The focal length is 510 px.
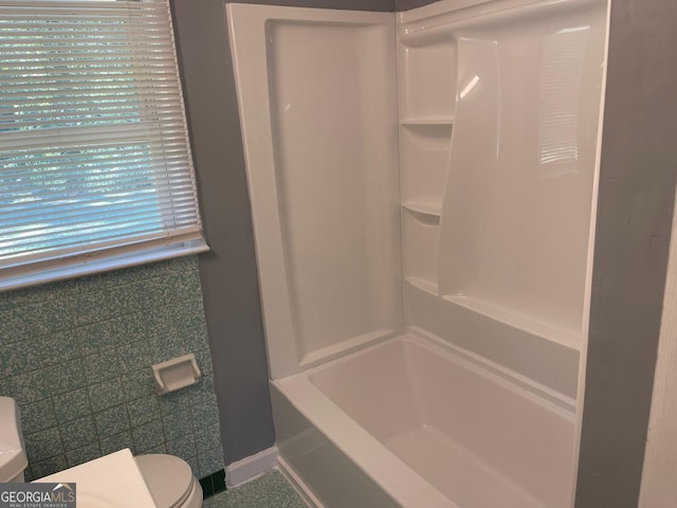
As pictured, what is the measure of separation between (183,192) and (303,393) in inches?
36.4

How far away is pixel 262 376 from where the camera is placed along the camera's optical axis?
220cm

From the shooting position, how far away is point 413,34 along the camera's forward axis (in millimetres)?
2109

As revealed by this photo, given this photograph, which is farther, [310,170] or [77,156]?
[310,170]

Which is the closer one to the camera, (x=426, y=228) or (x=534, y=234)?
(x=534, y=234)

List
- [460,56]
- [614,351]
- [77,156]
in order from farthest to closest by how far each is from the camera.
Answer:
[460,56] → [77,156] → [614,351]

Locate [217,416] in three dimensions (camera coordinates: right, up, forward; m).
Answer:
(-0.50, -0.67, 2.11)

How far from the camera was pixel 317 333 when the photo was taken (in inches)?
89.7

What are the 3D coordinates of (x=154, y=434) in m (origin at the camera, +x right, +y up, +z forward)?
(-0.71, -0.70, 1.98)

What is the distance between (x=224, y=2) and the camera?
1.79 meters

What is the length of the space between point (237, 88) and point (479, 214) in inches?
42.3

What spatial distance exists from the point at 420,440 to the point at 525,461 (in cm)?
49

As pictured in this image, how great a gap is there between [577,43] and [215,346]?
1694mm

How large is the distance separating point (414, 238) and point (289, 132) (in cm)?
77

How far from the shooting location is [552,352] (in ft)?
6.07

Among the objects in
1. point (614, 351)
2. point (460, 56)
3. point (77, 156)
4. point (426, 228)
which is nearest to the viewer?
point (614, 351)

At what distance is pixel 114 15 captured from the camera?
1.63 meters

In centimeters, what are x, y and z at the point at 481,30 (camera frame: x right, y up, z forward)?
(53, 83, 188)

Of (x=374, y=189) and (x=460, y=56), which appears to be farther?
(x=374, y=189)

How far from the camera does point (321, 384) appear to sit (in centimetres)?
221

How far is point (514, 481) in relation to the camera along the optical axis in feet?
6.46

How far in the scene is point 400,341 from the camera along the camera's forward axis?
8.08 feet

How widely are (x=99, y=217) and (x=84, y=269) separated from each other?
183 mm
